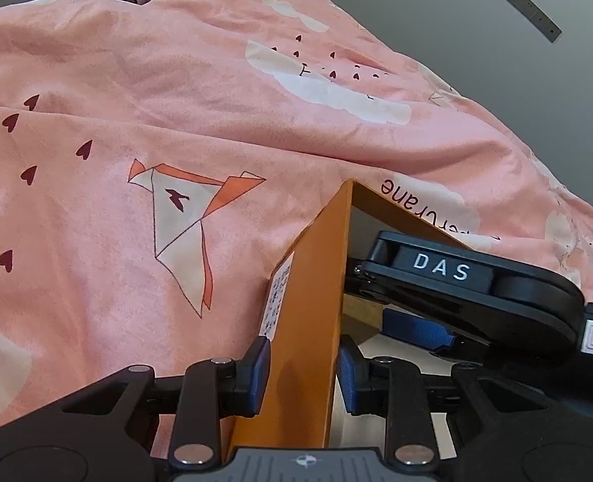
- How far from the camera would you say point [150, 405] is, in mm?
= 85
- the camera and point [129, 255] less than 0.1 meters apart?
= no
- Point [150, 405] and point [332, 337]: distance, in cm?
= 7.2
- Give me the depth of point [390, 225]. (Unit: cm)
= 22.4
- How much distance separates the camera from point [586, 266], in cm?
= 74.1
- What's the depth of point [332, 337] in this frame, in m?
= 0.136
